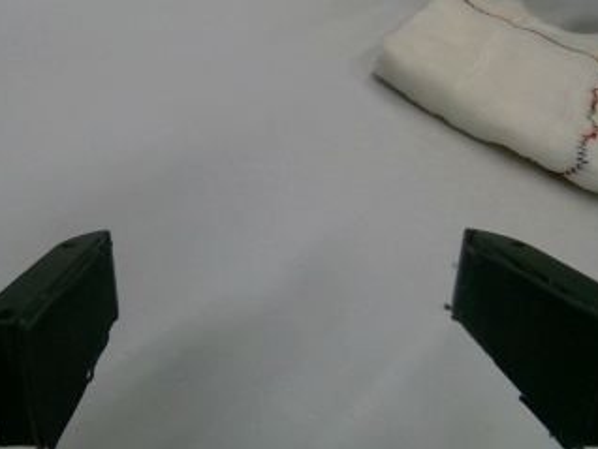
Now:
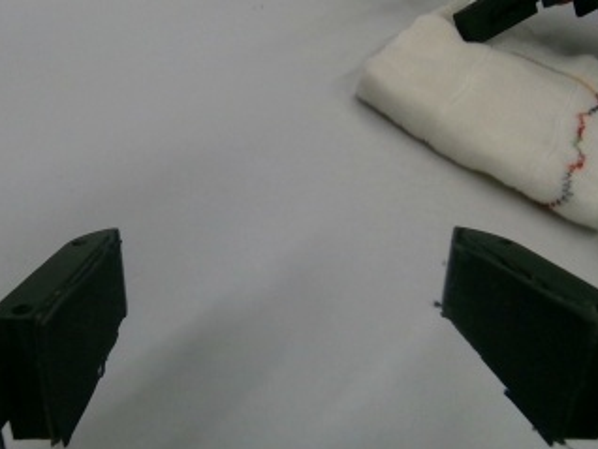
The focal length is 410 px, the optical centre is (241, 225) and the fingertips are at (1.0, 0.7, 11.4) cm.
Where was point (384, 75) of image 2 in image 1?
[401, 53]
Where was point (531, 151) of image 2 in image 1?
[546, 122]
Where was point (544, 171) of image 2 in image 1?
[559, 141]
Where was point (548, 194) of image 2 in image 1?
[563, 163]
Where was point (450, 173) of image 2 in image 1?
[466, 147]
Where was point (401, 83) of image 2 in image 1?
[417, 60]
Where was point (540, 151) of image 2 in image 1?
[555, 122]
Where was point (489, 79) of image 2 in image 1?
[504, 56]
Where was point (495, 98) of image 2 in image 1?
[510, 73]
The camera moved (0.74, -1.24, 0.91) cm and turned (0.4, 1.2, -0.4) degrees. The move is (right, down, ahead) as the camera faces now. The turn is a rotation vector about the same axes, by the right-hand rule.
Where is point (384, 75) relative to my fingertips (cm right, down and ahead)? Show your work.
Same point in image 1: (401, 53)
Lens distortion: small, but the point shifts too little to triangulate reliably
Estimated depth ~ 20.6 cm
Right of the camera = (x - centre x) * depth / focal length = (384 - 241) * 20.6 / 410 = 7.2 cm
Down from the camera = (y - centre y) * depth / focal length = (75 - 225) * 20.6 / 410 = -7.5 cm
Offset = (right, down, depth) - fingertips = (7.2, -7.5, 20.6) - (1.0, 0.7, 11.4) = (6.2, -8.2, 9.2) cm
Between the fingers? no
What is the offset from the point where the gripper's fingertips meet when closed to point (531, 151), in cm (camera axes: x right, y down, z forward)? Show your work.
Same point in image 1: (546, 122)
Lens distortion: small
Without the rotation = (546, 122) rotated by (-0.4, -1.2, 0.4) degrees = (533, 129)
Shift in y = 129 - 151 = -22 px
Pixels from centre = 129 - 225 = -96 px
Depth = (focal length * move down - pixels from centre * move ahead) / shift = (410 * (-1.24) - (-96) * 0.91) / (-22) = (-508.4 - (-87.36)) / (-22) = -421.04 / (-22) = 19.1 cm
Right of the camera ~ 13.7 cm
Down from the camera ~ -3.5 cm
Offset = (right, down, depth) - fingertips = (13.7, -3.5, 19.1) - (1.0, 0.7, 11.4) = (12.7, -4.2, 7.7) cm
Between the fingers? no
